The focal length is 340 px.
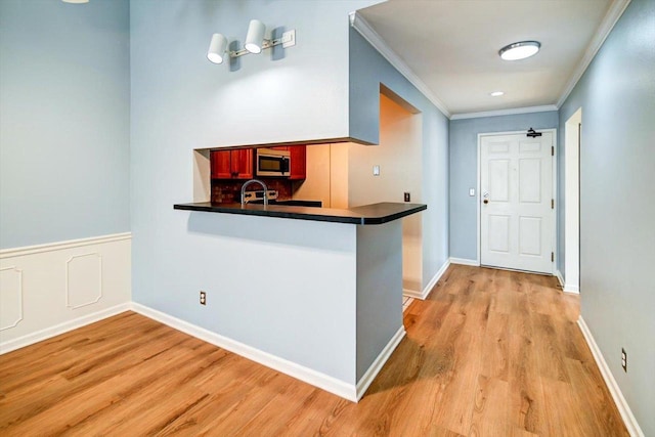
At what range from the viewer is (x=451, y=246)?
5.39 meters

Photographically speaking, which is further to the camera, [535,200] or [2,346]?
[535,200]

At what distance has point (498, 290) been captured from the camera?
4.06 meters

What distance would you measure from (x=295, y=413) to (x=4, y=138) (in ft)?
9.41

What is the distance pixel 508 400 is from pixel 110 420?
7.47ft

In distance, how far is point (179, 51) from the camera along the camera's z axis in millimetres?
2895

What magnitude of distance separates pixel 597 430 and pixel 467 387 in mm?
648

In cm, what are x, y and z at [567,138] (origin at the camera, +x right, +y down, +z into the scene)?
(275, -91, 389)

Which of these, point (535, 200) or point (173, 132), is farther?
point (535, 200)

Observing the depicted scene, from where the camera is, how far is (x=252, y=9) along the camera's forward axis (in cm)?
243

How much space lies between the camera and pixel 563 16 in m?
2.15

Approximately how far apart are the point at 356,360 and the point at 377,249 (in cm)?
71

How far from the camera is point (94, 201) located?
3100 mm

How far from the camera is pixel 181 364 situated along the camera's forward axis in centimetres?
241

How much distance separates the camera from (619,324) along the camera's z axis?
6.55ft

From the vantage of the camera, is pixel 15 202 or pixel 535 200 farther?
pixel 535 200

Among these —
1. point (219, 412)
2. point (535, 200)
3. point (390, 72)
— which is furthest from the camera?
point (535, 200)

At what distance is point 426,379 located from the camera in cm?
224

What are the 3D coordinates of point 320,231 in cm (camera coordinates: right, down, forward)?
(-4, 8, 211)

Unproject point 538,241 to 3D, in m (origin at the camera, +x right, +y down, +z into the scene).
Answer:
(2.96, 0.32, 4.77)

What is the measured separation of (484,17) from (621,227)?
1.52 metres

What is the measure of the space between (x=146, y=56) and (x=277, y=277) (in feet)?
8.11

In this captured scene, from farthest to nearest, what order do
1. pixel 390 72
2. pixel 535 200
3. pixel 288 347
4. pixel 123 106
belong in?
pixel 535 200 → pixel 123 106 → pixel 390 72 → pixel 288 347
